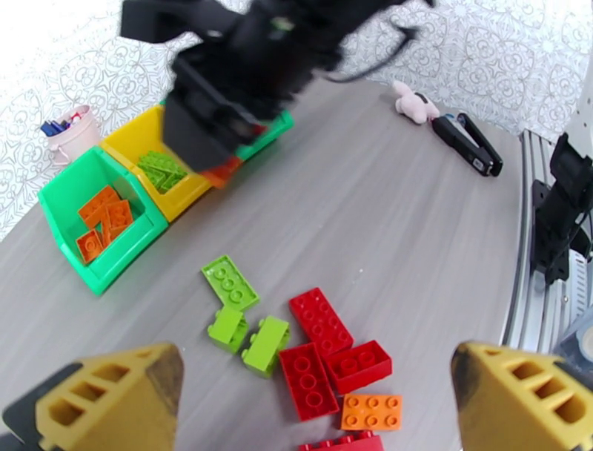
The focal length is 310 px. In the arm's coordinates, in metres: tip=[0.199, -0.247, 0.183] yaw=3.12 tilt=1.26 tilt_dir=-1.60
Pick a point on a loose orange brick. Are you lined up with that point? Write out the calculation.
Loose orange brick: at (372, 412)
Going straight down, the gripper lands at: (311, 419)
Error right in the image ≈ 0.049 m
Error up in the image ≈ 0.004 m
Image right, in the arm's axes = (cos(yaw), sin(yaw)) = (cos(3.12), sin(3.12)) = (-1.000, 0.022)
Image up, in the arm's axes = (-sin(yaw), cos(yaw)) = (-0.022, -1.000)
Move = error right · image right + error up · image up = 0.049 · (-1.000, 0.022) + 0.004 · (-0.022, -1.000) = (-0.049, -0.003) m
Target = tip + move = (0.199, -0.247) + (-0.049, -0.003) = (0.150, -0.250) m
Distance to move = √((-0.049)² + (-0.003)²) = 0.049 m
Lined up (within 0.02 m)? 0.049 ≥ 0.02, so no
